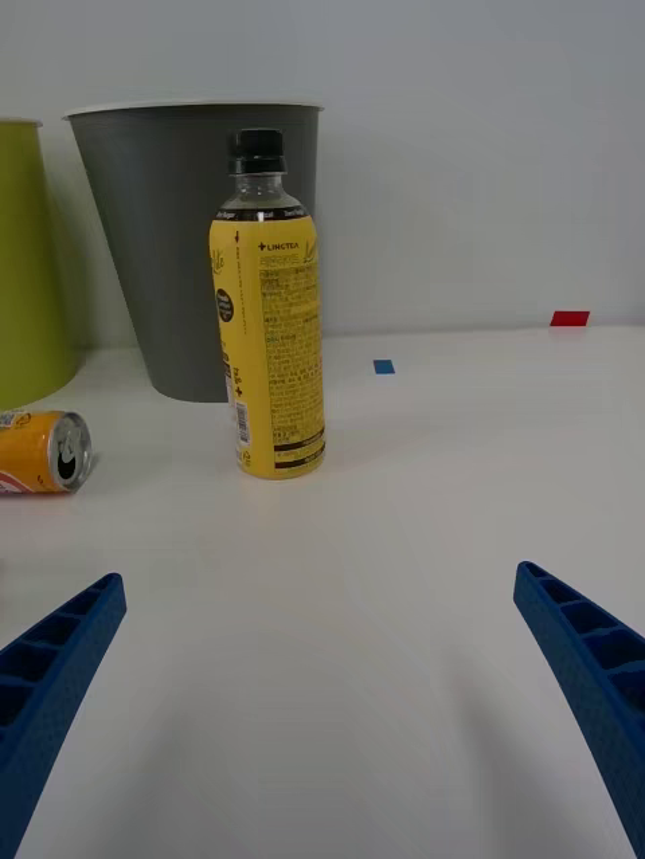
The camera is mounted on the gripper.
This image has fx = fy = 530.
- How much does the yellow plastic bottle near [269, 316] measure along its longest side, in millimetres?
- Best guess, 206 mm.
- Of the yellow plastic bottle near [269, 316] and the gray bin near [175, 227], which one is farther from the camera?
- The gray bin is more distant.
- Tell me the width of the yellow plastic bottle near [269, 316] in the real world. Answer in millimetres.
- Maybe 60 mm.
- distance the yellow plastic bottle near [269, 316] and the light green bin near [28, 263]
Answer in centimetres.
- The distance is about 28.3 cm.
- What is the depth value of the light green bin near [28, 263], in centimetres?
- Depth: 45.4 cm.
